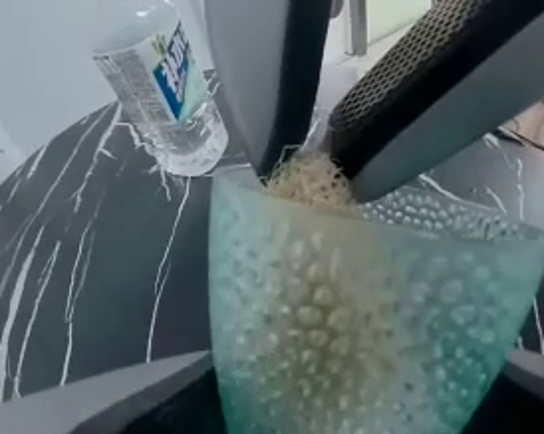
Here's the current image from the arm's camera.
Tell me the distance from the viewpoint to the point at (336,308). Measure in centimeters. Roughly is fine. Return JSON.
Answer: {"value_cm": 7}
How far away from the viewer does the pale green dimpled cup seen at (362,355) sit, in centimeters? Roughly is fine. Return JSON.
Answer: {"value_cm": 7}
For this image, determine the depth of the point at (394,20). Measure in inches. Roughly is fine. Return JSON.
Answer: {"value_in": 65}
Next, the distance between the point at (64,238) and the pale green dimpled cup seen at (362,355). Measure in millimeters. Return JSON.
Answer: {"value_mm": 330}
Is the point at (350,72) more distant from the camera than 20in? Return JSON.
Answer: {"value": false}
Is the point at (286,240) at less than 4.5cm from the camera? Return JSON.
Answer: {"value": false}
